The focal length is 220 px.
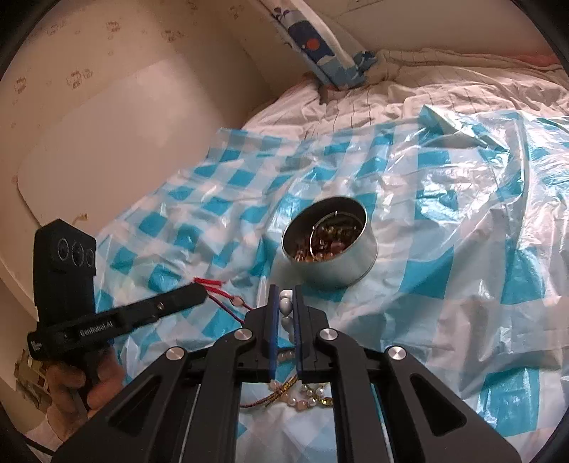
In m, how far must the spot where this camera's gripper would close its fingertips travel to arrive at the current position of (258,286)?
0.157

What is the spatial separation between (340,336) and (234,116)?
108.8cm

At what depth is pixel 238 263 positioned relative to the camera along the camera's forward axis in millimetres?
326

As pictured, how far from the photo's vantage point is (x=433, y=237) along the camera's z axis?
0.619ft

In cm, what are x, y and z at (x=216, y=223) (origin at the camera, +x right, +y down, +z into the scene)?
(-14.3, -3.2, 44.0)

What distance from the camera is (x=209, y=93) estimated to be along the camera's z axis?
2.700 feet

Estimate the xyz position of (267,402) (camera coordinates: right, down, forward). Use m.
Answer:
(-0.015, 0.138, 0.148)

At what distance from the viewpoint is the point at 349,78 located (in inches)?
26.52

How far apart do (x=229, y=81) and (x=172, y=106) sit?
0.360m

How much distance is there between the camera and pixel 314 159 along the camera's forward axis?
473mm

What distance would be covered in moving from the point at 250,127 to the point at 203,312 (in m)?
0.589

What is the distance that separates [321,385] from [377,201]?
9.03 inches

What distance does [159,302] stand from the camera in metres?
0.135

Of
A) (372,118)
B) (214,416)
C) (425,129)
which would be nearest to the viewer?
(214,416)

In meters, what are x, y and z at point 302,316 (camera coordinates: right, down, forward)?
(0.007, 0.033, 0.090)

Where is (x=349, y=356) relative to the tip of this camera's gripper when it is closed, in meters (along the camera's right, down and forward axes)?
(0.021, 0.003, -0.065)

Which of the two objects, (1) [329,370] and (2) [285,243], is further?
(2) [285,243]

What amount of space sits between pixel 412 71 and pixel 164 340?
1089mm

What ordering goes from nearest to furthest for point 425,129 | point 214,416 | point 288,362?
1. point 214,416
2. point 288,362
3. point 425,129

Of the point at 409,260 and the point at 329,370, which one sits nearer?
the point at 329,370

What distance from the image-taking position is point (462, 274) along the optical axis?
136 mm

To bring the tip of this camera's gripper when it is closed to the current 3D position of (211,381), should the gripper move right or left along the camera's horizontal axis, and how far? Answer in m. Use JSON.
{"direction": "left", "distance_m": 0.023}

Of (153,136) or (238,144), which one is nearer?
(238,144)

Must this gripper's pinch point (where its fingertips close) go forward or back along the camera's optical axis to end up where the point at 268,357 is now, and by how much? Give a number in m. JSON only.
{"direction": "back", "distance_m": 0.063}

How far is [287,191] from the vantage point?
1.260ft

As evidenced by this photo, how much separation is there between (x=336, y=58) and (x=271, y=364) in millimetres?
961

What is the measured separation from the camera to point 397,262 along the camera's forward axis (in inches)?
7.81
